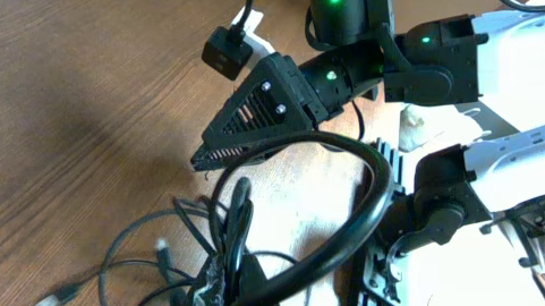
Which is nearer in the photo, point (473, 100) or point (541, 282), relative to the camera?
point (473, 100)

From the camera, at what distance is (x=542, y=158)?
1.204 feet

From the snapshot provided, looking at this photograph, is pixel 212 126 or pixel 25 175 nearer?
pixel 212 126

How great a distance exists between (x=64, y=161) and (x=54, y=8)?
0.232m

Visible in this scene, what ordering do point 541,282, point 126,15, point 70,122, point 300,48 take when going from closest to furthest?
point 70,122 → point 126,15 → point 300,48 → point 541,282

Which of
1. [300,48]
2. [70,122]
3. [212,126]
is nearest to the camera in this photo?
[212,126]

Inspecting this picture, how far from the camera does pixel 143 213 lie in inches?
14.47

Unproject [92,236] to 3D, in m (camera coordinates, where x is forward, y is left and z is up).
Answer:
(0.328, 0.167, -0.077)

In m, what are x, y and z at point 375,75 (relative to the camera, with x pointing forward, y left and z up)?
(0.351, -0.095, 0.073)

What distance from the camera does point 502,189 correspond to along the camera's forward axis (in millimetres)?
397

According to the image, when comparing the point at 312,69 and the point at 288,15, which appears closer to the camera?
the point at 312,69

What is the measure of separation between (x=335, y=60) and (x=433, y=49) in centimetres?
8.1

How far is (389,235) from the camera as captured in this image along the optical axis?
1.587 ft

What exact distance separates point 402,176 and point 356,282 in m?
0.227

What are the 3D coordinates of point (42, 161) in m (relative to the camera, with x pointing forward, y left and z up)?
(0.337, 0.223, -0.008)

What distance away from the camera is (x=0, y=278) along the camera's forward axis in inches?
10.71

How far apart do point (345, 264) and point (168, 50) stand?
0.381 m

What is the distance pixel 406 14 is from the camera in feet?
2.788

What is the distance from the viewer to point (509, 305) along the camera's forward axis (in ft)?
6.401

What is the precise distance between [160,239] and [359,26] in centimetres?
27.2

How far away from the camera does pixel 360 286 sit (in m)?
0.446

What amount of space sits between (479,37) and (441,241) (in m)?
0.249

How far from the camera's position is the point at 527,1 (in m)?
0.760
